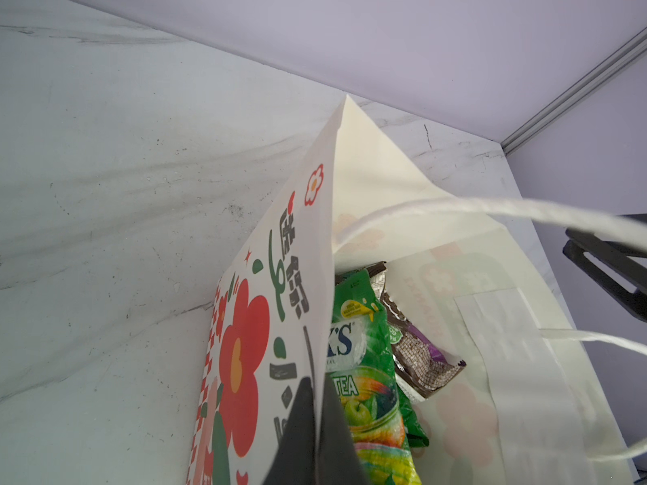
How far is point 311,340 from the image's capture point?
0.089m

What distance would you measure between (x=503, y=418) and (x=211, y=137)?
45.9 centimetres

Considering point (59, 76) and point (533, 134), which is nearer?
point (59, 76)

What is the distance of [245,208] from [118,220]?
0.150 metres

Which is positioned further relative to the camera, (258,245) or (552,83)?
(552,83)

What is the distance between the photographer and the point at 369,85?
0.606 m

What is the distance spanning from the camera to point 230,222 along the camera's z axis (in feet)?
1.222

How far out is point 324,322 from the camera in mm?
84

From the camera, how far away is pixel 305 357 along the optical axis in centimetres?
9.1

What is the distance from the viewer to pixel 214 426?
7.65 inches

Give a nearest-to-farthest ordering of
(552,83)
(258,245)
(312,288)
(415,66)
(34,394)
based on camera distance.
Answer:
(312,288) → (258,245) → (34,394) → (415,66) → (552,83)

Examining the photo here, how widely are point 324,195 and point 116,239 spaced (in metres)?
0.318

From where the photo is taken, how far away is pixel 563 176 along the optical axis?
675 mm

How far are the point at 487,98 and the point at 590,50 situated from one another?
0.642 ft

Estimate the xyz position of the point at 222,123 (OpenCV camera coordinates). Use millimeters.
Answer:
(-162, -178, 431)

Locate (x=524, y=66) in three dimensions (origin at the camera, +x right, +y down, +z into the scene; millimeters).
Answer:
(438, -360, 600)

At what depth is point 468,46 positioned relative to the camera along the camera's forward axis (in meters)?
0.552
